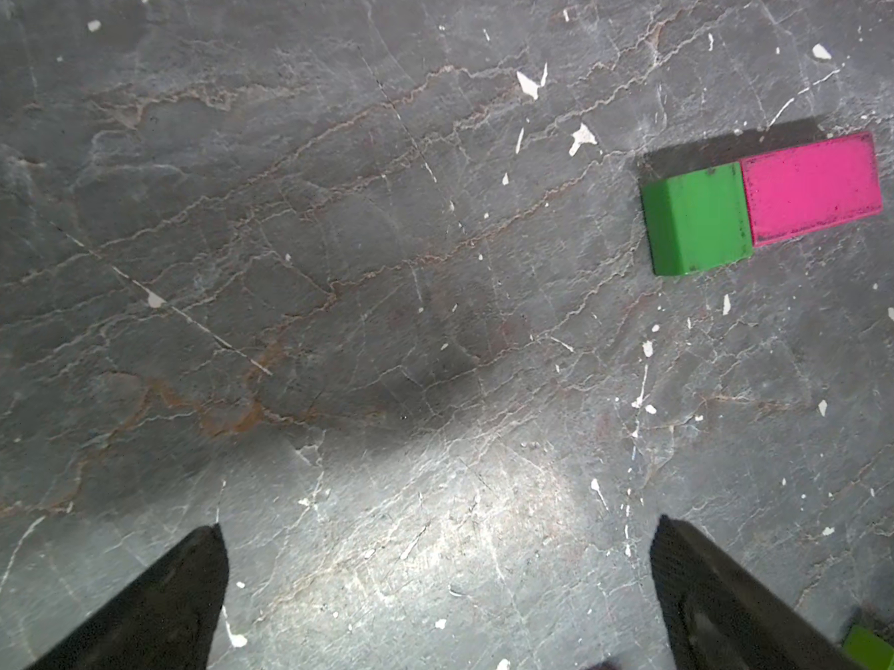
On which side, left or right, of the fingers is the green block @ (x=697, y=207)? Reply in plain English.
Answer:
Measured against the claw, the green block @ (x=697, y=207) lies right.
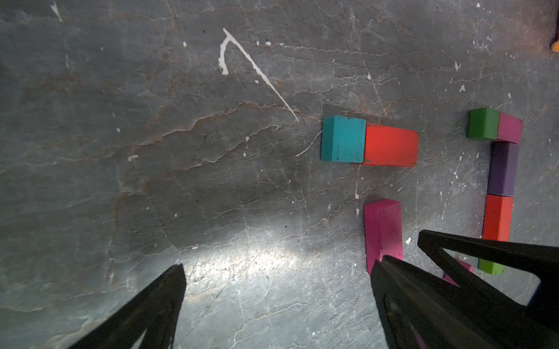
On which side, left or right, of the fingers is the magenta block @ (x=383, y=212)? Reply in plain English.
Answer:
Measured against the claw, the magenta block @ (x=383, y=212) lies right.
